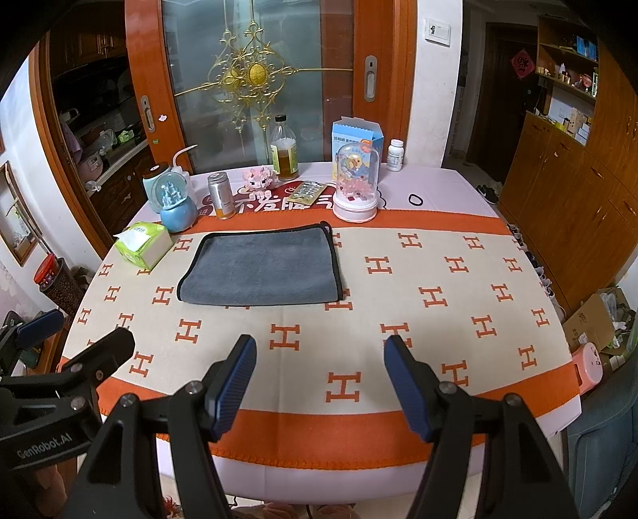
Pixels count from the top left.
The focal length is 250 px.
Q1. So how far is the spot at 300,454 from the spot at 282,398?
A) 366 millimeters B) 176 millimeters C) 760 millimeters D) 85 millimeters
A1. D

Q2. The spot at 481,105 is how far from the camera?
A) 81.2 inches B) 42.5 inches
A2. A

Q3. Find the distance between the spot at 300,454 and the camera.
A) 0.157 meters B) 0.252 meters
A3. B

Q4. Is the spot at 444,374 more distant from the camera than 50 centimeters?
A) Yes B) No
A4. B

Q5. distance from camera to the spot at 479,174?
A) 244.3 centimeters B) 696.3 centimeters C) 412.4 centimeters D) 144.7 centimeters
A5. A

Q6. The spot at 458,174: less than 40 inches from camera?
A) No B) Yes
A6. B

